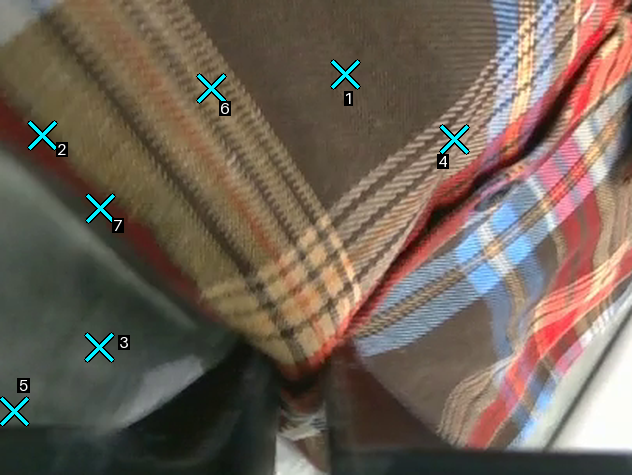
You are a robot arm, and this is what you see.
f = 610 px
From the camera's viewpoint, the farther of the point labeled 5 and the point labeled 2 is the point labeled 5.
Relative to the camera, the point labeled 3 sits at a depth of 12.0 cm.
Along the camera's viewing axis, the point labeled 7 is 10.1 cm out.
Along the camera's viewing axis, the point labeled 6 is 9.6 cm out.
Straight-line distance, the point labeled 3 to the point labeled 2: 4.8 cm.
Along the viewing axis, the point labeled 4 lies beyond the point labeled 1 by 2.0 cm.
